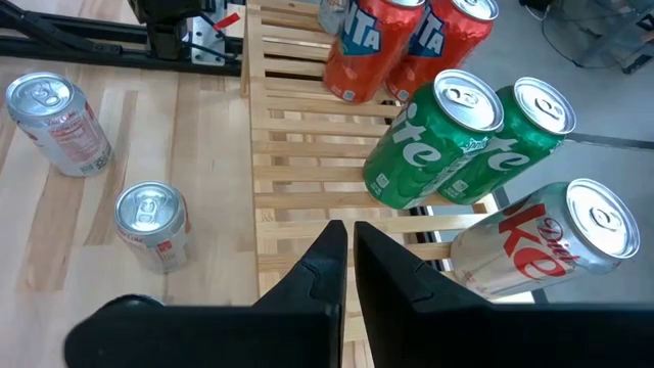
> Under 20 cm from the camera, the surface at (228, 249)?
no
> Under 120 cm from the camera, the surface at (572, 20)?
no
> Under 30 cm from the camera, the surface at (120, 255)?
no
